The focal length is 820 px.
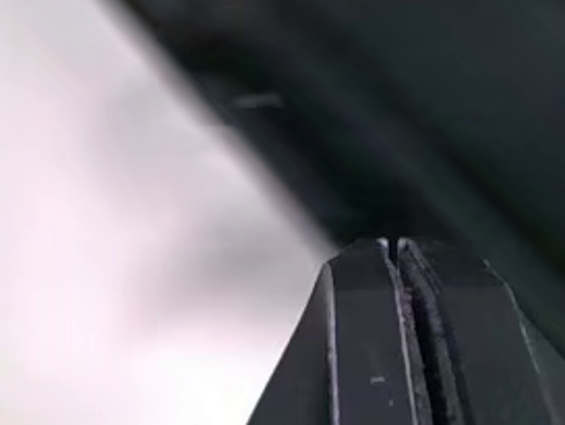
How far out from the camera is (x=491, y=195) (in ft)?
0.385

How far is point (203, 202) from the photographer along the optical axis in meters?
0.157

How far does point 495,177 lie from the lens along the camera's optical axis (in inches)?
4.67

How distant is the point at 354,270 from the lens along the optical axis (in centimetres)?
8.1

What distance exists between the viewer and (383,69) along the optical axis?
0.422 feet

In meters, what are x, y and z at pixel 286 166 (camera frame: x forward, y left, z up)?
(0.138, -0.001, 0.008)

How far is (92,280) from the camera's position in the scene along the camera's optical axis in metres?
0.160

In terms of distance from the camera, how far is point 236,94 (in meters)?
0.138

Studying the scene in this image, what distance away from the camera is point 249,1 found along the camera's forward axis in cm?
13.6

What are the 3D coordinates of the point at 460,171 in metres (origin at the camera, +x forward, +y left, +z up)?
(0.119, -0.026, 0.006)

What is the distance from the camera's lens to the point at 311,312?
77 mm
